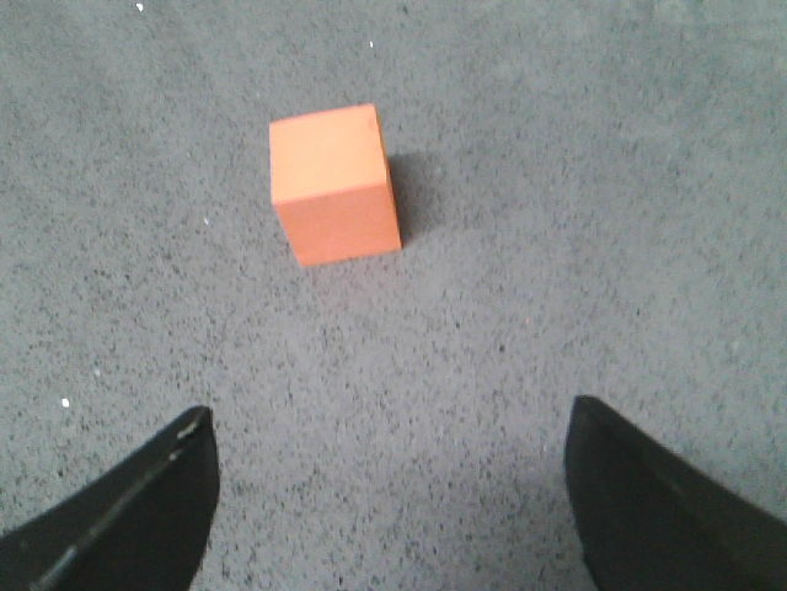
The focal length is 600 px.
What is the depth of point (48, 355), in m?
0.35
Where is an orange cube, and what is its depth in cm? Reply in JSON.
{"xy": [332, 193], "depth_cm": 31.1}
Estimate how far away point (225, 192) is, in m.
0.40
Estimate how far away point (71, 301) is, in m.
0.37
